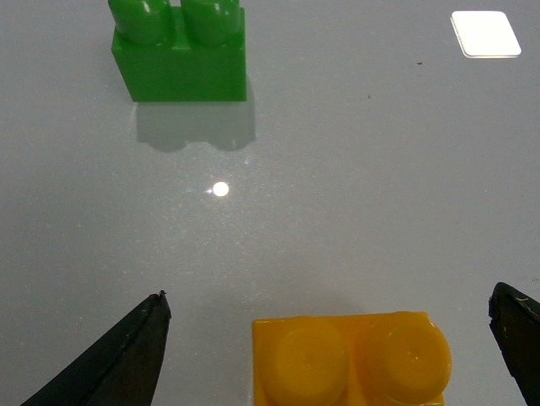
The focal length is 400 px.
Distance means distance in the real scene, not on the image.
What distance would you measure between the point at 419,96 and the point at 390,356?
0.570 feet

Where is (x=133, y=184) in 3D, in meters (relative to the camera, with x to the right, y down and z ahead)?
(-0.070, -0.009, 0.205)

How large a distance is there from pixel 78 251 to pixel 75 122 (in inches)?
2.95

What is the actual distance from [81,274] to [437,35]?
258 millimetres

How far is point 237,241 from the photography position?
0.194m

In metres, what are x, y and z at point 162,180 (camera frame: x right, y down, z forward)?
(-0.055, -0.012, 0.207)

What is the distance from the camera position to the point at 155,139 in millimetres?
217

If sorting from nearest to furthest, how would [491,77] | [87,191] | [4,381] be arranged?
[4,381]
[87,191]
[491,77]

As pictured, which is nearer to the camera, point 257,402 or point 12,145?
point 257,402

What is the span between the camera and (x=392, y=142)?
0.729 ft

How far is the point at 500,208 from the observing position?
0.207m

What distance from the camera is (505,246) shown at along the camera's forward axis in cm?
19.7

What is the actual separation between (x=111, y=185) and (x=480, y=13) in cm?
26.9

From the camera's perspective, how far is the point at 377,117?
0.229 metres

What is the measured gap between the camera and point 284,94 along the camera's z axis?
0.234 meters

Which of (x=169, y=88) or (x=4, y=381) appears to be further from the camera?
(x=169, y=88)

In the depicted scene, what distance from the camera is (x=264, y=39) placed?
25.2 cm

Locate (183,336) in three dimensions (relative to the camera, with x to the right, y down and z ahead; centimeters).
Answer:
(-3.8, 5.8, 17.3)

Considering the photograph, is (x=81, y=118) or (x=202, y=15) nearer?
(x=202, y=15)

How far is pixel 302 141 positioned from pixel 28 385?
169 millimetres

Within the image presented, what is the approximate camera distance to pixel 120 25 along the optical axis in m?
0.181

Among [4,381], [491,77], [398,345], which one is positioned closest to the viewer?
[398,345]

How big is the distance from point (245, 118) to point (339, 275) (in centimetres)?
10.1
